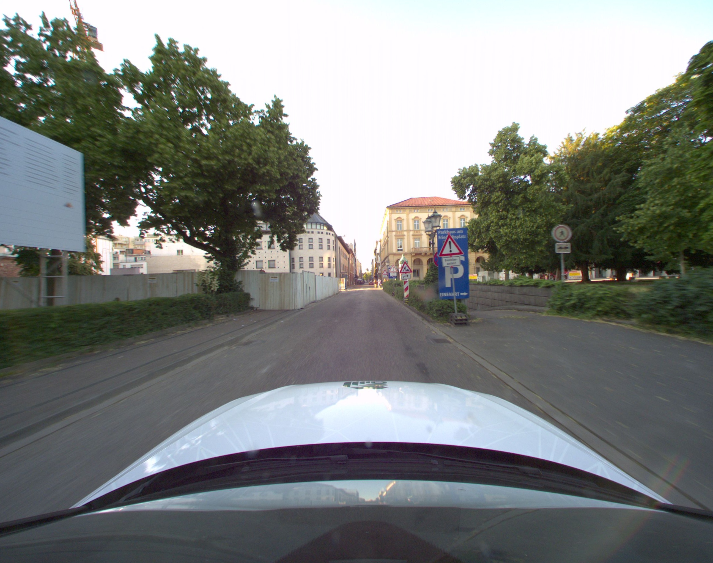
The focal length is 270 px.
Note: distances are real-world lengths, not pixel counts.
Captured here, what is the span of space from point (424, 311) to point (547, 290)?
4804 millimetres

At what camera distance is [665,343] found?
5060 mm

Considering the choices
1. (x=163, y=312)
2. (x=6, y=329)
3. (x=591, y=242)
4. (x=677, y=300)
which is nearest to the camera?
(x=6, y=329)

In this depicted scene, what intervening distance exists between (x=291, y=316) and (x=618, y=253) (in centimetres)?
2882

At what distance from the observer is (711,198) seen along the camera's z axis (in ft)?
39.4

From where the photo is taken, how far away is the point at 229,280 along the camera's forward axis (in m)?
13.3

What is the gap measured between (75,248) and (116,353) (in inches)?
130

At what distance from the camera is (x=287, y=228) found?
17.0 metres

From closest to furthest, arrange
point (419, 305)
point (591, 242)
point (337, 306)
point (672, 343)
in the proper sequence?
point (672, 343) < point (419, 305) < point (337, 306) < point (591, 242)

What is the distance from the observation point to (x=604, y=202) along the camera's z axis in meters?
25.2

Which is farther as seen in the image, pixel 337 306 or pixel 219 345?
pixel 337 306

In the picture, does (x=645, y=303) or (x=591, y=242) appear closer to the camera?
(x=645, y=303)

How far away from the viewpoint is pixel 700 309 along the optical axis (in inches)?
210

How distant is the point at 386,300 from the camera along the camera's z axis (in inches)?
791

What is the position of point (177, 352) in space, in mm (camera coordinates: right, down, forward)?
(-4012, 1548, 5801)

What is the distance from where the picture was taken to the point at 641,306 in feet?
21.2

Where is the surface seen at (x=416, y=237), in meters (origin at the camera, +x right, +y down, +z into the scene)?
(12.22, -9.26, 59.60)

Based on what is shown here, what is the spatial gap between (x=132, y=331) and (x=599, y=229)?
3261 centimetres

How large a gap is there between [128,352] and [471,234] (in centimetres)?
2301

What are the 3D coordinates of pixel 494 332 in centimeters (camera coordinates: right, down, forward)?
(348, 135, 701)

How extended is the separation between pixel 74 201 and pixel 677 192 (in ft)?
83.9

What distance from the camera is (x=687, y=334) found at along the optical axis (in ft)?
18.2

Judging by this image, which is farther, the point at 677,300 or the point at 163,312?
the point at 163,312
